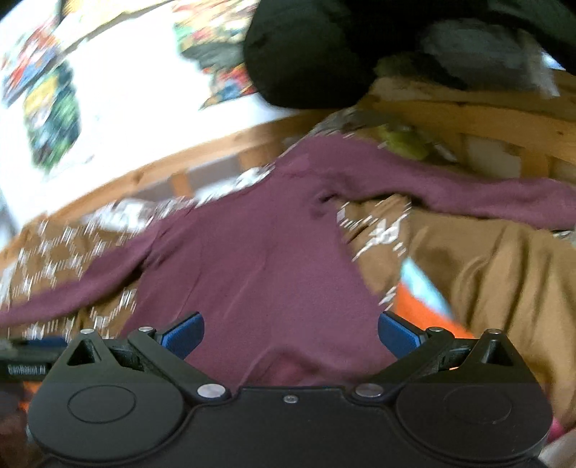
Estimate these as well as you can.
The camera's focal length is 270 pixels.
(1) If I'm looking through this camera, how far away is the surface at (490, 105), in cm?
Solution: Approx. 26.5 centimetres
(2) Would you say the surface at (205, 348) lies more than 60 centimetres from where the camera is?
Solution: No
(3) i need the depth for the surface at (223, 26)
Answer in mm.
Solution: Approx. 486 millimetres
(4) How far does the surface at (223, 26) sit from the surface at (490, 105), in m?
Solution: Approx. 0.615 metres
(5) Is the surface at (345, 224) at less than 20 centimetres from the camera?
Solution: No
